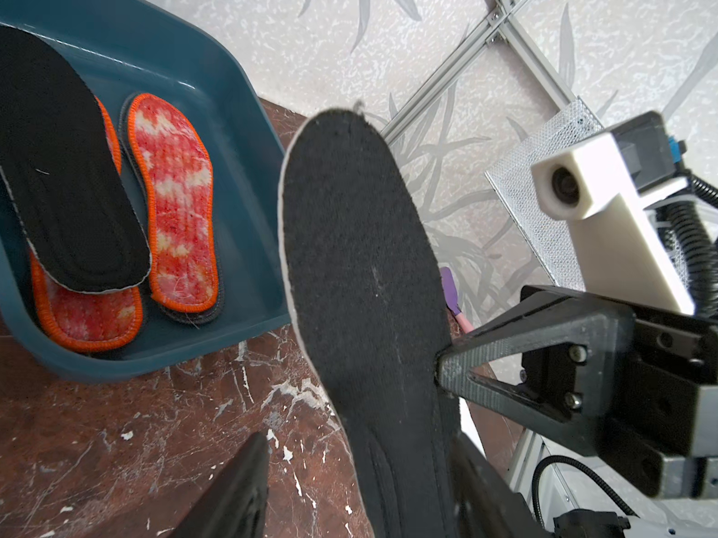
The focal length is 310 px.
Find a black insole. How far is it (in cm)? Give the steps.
Location: (30, 101)
Edges: (5, 181), (105, 135)
Span in the image = √((105 − 5)² + (181 − 135)²) = 110 px
Real span ≈ 7.8 cm
Depth = focal length × real span / span in the image = 310 × 7.8 / 110 = 22.0 cm
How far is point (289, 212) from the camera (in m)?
0.10
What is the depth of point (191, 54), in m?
0.37
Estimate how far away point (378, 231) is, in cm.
13.1
